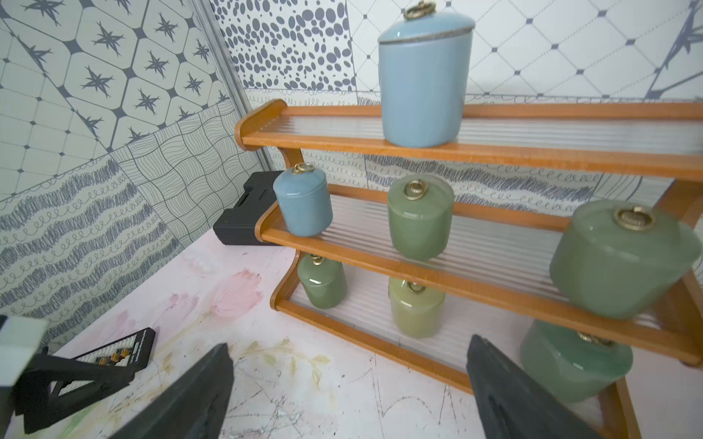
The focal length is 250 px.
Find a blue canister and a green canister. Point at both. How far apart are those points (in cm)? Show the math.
Blue canister: pixel (426, 44), depth ≈ 18.4 cm
Green canister: pixel (421, 197), depth ≈ 26.7 cm
Offset across the image ≈ 10.3 cm
Depth offset = 26.7 - 18.4 = 8.3 cm
Total distance = √(offset across the image² + depth offset²) = √(10.3² + 8.3²) = 13.2 cm
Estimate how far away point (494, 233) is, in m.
0.32
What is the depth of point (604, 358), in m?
0.25
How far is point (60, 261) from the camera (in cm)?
49.1
